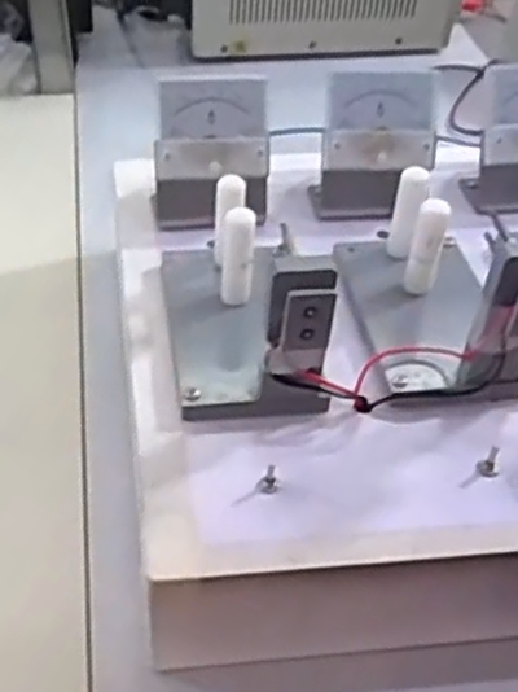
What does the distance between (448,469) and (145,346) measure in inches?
6.11

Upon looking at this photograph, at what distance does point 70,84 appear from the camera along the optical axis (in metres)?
0.771

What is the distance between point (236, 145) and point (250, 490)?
21.1cm

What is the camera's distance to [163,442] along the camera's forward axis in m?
0.388

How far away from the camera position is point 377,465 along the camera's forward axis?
38.9 cm

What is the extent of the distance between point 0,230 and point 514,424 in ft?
1.276

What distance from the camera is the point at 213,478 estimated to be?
37.6cm

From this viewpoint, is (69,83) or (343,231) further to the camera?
(69,83)

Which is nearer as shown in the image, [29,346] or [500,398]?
[500,398]

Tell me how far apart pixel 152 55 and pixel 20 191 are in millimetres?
321

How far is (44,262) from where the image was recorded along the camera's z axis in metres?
0.599

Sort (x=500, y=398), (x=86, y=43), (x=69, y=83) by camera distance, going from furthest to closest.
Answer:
(x=86, y=43) → (x=69, y=83) → (x=500, y=398)

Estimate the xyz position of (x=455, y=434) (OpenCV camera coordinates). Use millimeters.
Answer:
(88, 41, 404)

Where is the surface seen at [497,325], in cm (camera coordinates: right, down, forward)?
(10.3, -0.8, 39.2)

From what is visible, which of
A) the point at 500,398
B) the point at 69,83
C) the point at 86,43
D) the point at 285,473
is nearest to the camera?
the point at 285,473

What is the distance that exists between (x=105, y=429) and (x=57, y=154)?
1.074 feet

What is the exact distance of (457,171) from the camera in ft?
1.895

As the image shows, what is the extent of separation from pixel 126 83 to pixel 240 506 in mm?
564

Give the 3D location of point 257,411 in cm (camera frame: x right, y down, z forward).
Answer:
(-0.1, 3.0, 40.2)

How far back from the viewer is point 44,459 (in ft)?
1.543

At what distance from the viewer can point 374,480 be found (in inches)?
15.06

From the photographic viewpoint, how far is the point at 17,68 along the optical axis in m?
0.757
